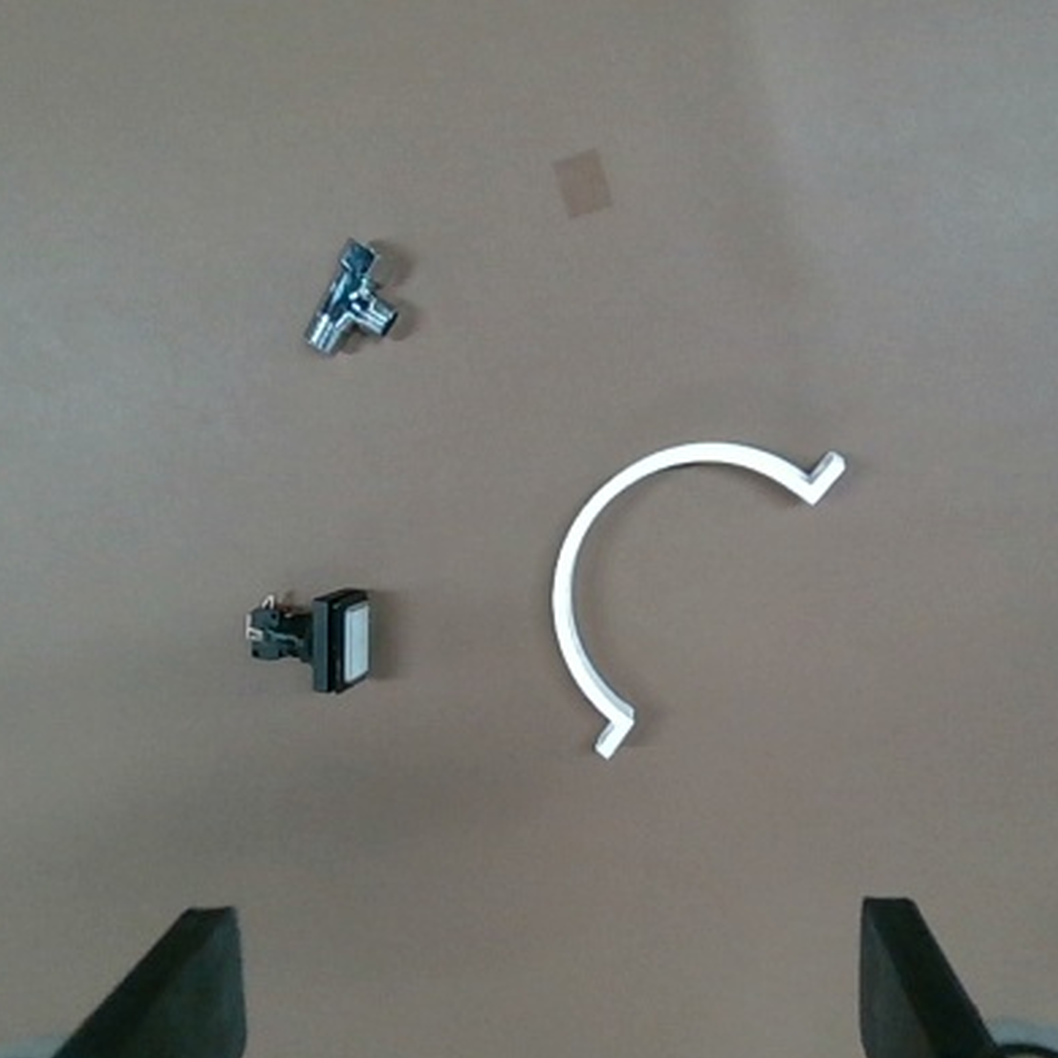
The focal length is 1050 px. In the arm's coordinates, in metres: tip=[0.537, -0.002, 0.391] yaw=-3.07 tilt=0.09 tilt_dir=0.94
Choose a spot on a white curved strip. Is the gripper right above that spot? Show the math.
White curved strip: pixel (810, 488)
Where the gripper would land: (646, 530)
Error right in the picture: about 0.084 m
Error up in the picture: about 0.023 m
Picture right, in the arm's axes = (cos(yaw), sin(yaw)) = (cos(-3.07), sin(-3.07)) = (-0.997, -0.072)
Picture up, in the arm's axes = (-sin(yaw), cos(yaw)) = (0.072, -0.997)
Move = error right * picture right + error up * picture up = 0.084 * (-0.997, -0.072) + 0.023 * (0.072, -0.997) = (-0.082, -0.029) m
Goal = tip + move = (0.537, -0.002) + (-0.082, -0.029) = (0.455, -0.031) m
Distance to move = sqrt((-0.082)^2 + (-0.029)^2) = 0.087 m
Lined up (within 0.02 m)? 0.087 >= 0.02, so no
